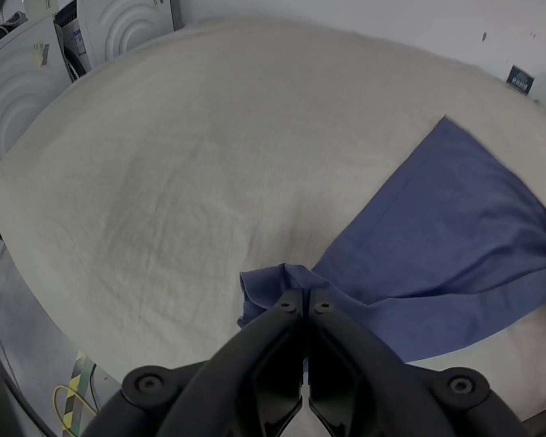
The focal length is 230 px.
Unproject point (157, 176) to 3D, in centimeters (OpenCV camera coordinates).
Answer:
(-14.0, -4.7, 25.0)

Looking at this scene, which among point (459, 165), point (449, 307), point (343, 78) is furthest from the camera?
point (343, 78)

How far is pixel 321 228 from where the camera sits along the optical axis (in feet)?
0.676

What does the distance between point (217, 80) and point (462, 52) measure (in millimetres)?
1111

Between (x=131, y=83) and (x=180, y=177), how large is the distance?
15.16 inches

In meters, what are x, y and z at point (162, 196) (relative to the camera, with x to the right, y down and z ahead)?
(-0.123, -0.021, 0.233)

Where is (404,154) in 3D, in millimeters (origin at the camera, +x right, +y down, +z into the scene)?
(172, -82, 253)

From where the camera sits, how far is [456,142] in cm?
26.0

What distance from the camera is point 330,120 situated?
11.43 inches

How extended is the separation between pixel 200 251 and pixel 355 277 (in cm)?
13.8

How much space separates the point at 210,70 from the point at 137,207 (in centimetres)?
34.3

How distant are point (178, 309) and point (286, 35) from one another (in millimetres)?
776

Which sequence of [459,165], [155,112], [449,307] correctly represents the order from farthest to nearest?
[155,112]
[459,165]
[449,307]

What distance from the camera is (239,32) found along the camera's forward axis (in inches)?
23.30

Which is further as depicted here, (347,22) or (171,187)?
(347,22)

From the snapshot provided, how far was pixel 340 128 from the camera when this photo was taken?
0.280 metres

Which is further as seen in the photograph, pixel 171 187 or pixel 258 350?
pixel 171 187

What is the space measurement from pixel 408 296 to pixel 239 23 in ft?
3.470

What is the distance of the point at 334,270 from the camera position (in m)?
0.184

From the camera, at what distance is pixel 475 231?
0.611 feet

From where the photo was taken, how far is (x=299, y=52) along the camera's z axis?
0.450 meters

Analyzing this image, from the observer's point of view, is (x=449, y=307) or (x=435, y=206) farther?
(x=435, y=206)

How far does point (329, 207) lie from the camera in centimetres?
21.8
